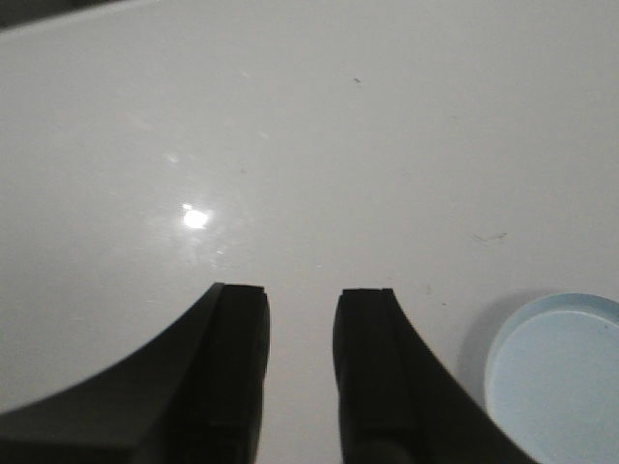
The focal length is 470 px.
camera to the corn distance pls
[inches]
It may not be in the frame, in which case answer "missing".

missing

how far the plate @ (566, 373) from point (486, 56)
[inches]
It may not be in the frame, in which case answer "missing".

13.9 in

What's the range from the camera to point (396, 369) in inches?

3.3 in

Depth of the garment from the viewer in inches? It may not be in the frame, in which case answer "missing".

missing

